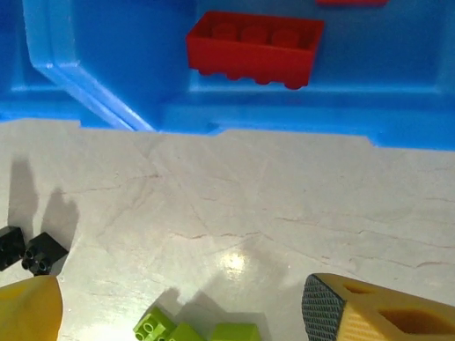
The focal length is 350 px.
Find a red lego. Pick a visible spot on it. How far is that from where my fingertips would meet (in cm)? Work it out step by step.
Where the fingertips would meet: pixel (182, 293), depth ≈ 9.3 cm
Red lego: pixel (262, 48), depth ≈ 16.6 cm
Ahead = object depth - fingertip depth = 16.6 - 9.3 = 7.3 cm
Right of the fingertips ≈ 4.0 cm
Down from the fingertips ≈ -9.1 cm
Total distance = sqrt(ahead^2 + right^2 + down^2) = sqrt(7.3^2 + 4.0^2 + (-9.1)^2) = 12.3 cm
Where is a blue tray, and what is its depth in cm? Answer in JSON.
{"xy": [109, 17], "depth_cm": 13.2}
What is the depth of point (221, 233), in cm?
24.6
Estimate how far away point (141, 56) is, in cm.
15.4
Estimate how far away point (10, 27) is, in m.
0.267
